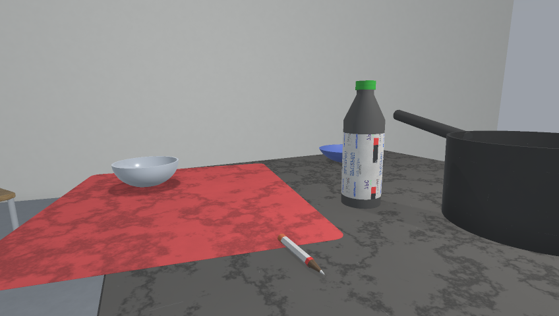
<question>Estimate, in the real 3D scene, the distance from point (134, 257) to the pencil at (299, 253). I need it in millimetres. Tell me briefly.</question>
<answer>179 mm</answer>
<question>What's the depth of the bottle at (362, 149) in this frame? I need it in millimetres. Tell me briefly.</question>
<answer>Maybe 436 mm.</answer>
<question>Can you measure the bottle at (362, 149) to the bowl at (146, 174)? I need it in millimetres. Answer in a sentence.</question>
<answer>They're about 393 mm apart.</answer>
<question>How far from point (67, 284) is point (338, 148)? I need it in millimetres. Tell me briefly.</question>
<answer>Around 1637 mm.</answer>
